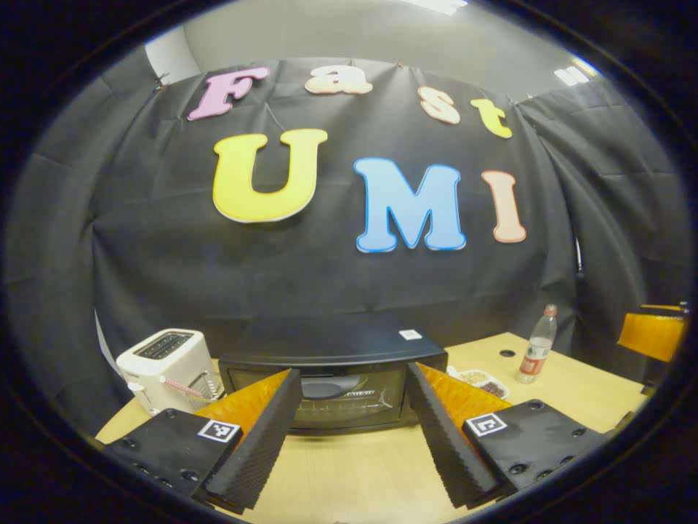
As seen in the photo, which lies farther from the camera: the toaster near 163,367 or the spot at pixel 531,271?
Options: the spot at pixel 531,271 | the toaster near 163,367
the spot at pixel 531,271
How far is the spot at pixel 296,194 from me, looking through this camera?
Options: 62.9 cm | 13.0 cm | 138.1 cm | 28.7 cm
62.9 cm
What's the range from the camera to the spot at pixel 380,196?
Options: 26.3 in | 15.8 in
26.3 in
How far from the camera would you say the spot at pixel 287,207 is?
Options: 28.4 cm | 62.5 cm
62.5 cm
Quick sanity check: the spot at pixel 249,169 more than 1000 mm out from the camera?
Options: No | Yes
No
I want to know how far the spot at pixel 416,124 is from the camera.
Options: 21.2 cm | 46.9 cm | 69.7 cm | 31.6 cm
69.7 cm
